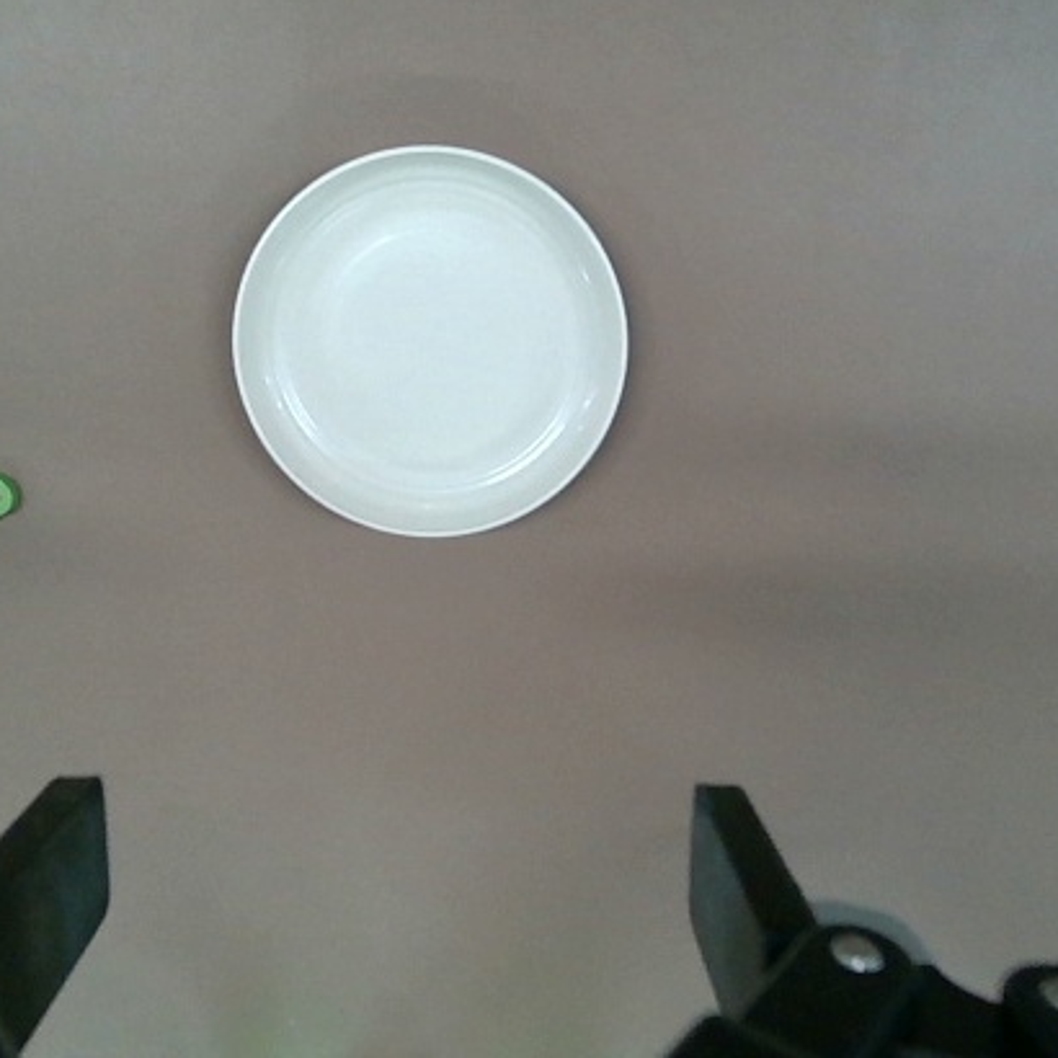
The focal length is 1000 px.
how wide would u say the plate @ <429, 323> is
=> 7.8 inches or so.
